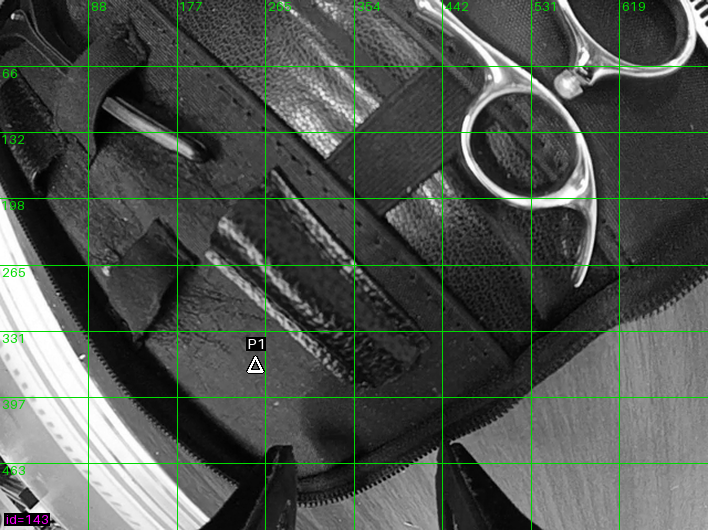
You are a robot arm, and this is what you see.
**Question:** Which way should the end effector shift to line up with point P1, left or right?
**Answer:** left

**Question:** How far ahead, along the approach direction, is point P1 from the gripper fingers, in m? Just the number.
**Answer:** 0.017

